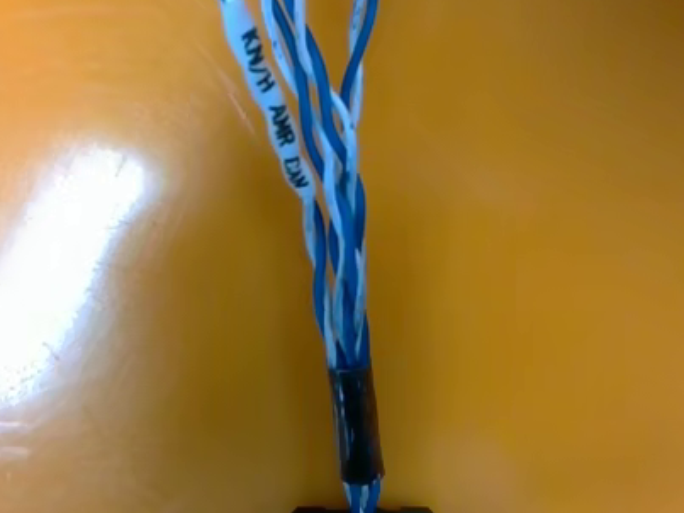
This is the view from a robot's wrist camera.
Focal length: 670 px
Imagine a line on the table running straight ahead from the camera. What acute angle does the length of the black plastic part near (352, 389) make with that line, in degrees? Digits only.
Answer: 9
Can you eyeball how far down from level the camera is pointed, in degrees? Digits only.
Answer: 68
